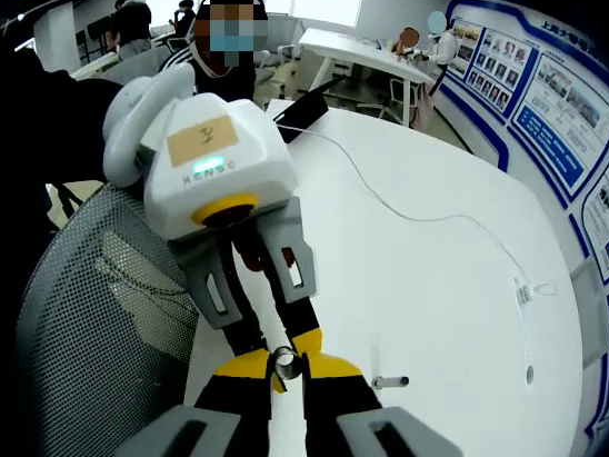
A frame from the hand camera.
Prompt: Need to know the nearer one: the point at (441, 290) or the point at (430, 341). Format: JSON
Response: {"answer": "point at (430, 341)"}

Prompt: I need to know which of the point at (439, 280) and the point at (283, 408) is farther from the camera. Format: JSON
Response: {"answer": "point at (439, 280)"}

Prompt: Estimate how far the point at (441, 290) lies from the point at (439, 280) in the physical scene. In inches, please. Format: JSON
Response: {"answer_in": 0.7}

